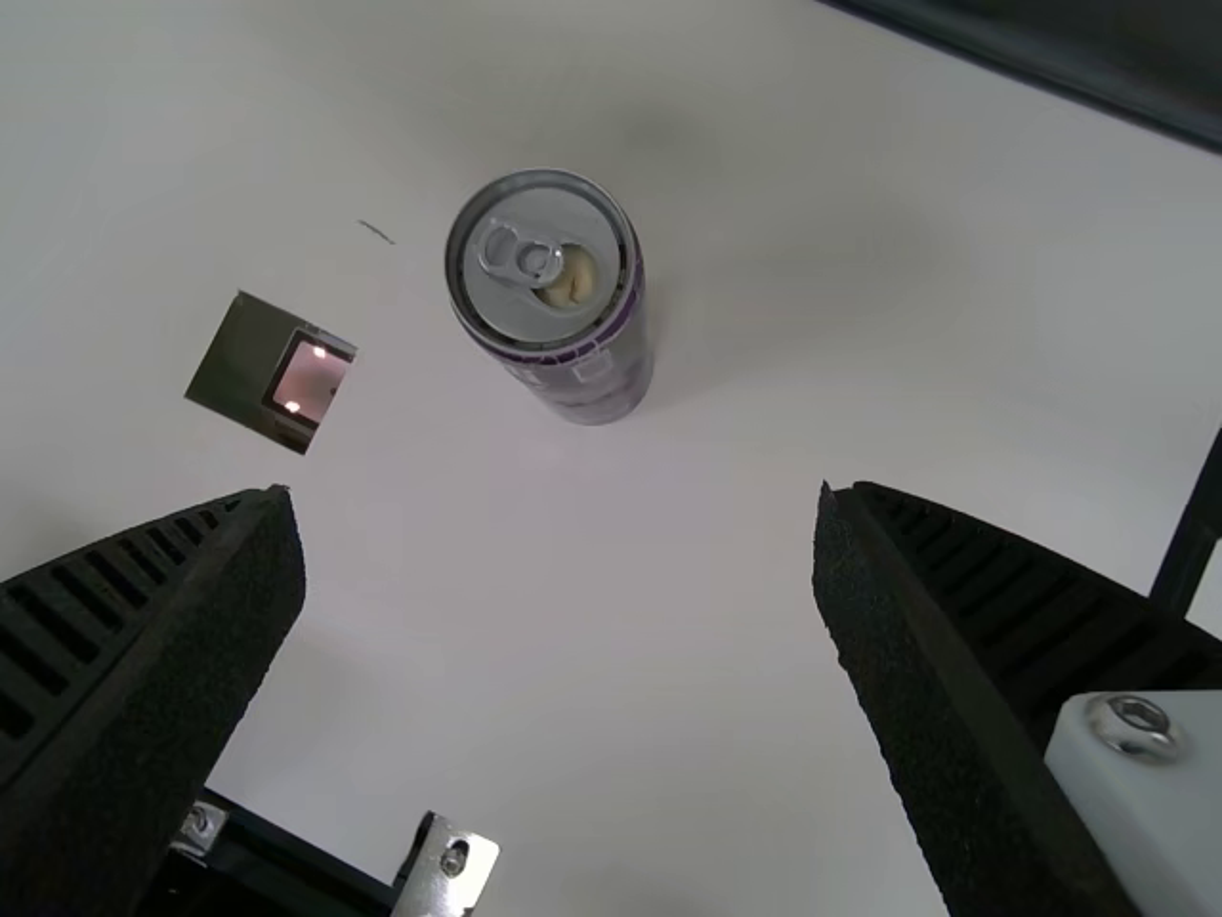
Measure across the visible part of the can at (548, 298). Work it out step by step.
Physical span ≈ 5.3 cm
Opposite edges: (455, 309), (643, 288)
Span in pixels = √((643 - 455)² + (309 - 288)²) = 189 px
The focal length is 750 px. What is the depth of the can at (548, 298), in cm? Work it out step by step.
Depth = focal length × physical span / span in pixels = 750 × 5.3 / 189 = 21.0 cm
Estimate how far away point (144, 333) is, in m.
0.377
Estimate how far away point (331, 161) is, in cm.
37.7
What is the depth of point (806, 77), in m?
0.364
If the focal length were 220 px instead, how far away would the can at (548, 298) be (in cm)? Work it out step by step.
Depth = focal length × physical span / span in pixels = 220 × 5.3 / 189 = 6.2 cm
